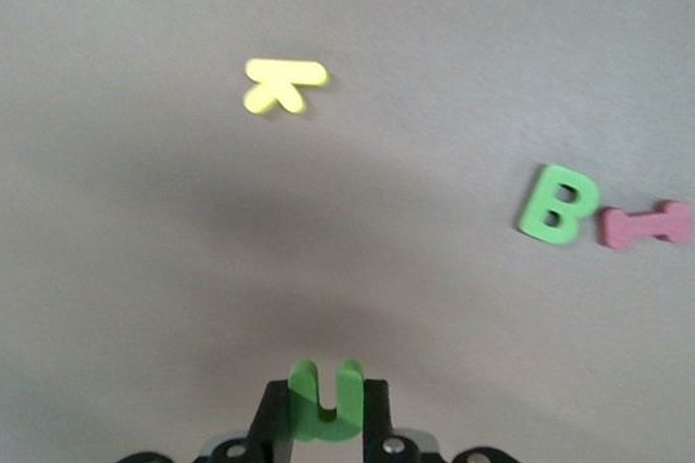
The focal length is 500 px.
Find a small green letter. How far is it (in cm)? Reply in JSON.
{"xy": [561, 230], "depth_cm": 20.6}
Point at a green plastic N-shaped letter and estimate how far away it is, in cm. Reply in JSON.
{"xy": [312, 422], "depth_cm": 15.0}
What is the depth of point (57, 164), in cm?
23.6
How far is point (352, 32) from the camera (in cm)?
21.2
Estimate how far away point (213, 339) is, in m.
0.239
